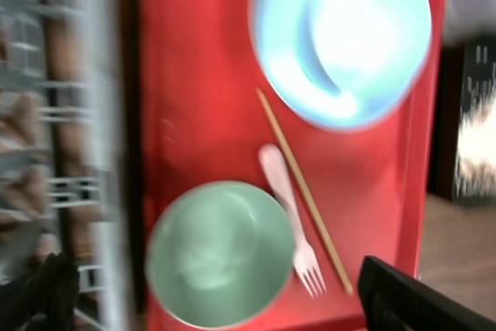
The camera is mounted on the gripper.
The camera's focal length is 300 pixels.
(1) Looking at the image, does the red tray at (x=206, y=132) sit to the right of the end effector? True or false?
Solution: False.
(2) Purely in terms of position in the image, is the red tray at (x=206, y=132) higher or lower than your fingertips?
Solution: Higher.
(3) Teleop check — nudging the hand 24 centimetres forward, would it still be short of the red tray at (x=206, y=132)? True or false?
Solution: False.
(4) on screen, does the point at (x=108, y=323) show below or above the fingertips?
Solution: Below.
